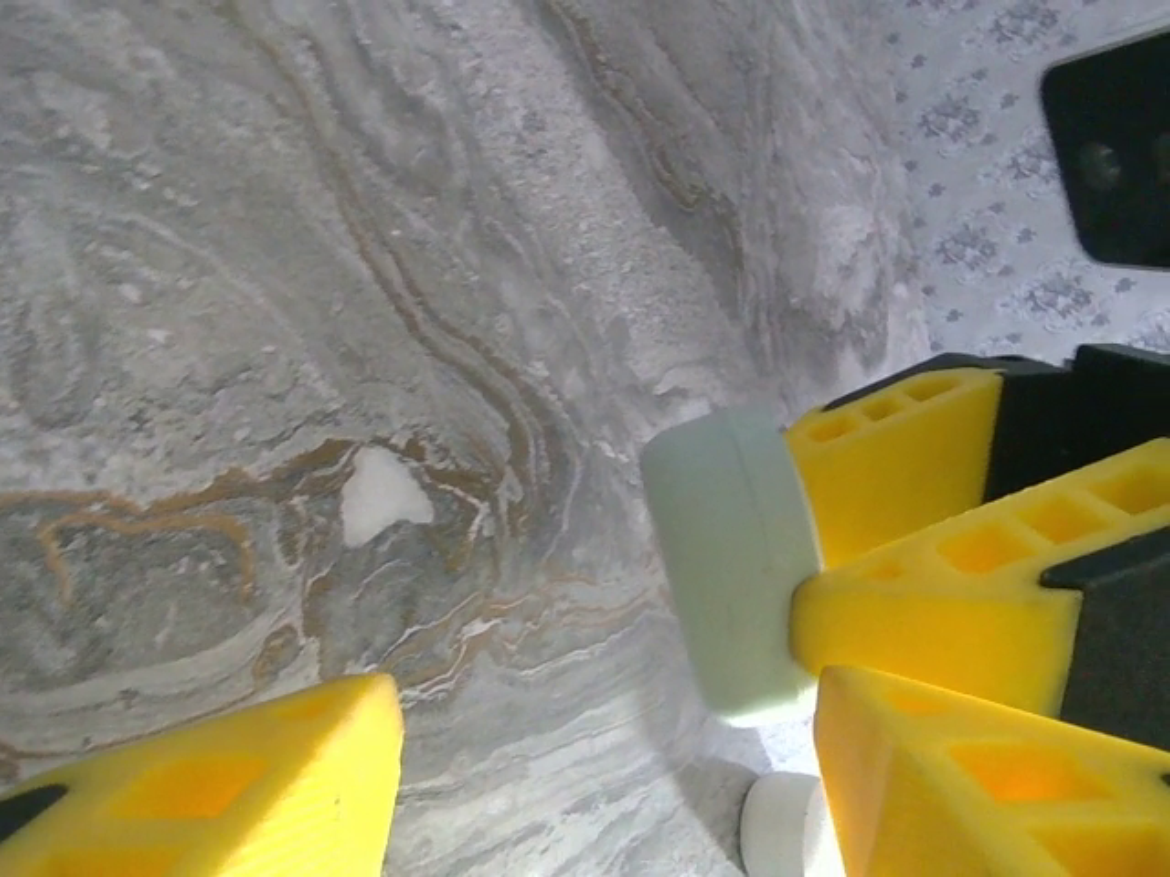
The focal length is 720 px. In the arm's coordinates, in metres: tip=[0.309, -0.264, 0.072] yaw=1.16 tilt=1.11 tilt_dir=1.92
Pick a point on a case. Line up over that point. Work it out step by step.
Case: at (728, 558)
Spot straight below the gripper: (335, 679)
Gap right in the image ≈ 0.025 m
Gap up in the image ≈ 0.021 m
Image right, in the arm's axes = (cos(yaw), sin(yaw)) = (cos(1.16), sin(1.16)) = (0.399, 0.917)
Image up, in the arm's axes = (-sin(yaw), cos(yaw)) = (-0.917, 0.399)
Move = gap right × image right + gap up × image up = 0.025 × (0.399, 0.917) + 0.021 × (-0.917, 0.399) = (-0.009, 0.031) m
Target = tip + move = (0.309, -0.264) + (-0.009, 0.031) = (0.300, -0.233) m
Length of the move = √((-0.009)² + 0.031²) = 0.032 m
Lined up already (within 0.02 m)? 0.032 ≥ 0.02, so no
